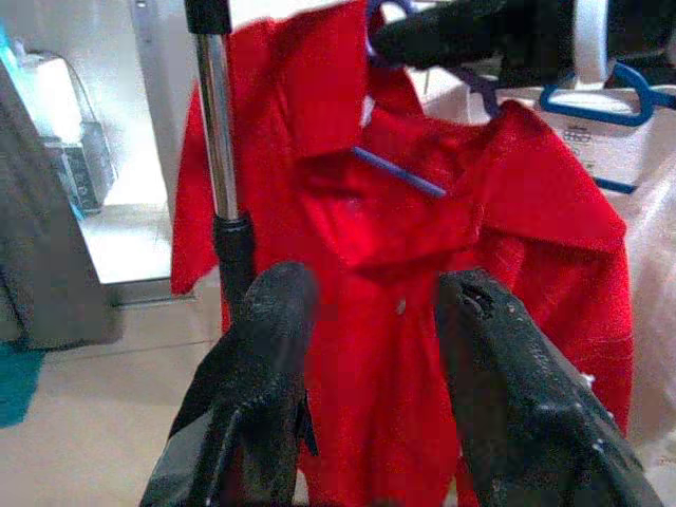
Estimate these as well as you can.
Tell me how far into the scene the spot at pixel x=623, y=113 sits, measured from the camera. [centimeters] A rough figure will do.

Around 32 cm.

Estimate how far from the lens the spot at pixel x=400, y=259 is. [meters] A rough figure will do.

0.31 m or so.

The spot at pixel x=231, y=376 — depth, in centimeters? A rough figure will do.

The depth is 6 cm.

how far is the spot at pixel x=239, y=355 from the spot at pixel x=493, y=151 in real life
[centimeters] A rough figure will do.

About 22 cm, straight-line.

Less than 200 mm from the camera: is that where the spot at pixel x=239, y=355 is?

yes

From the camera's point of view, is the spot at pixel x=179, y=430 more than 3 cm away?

yes

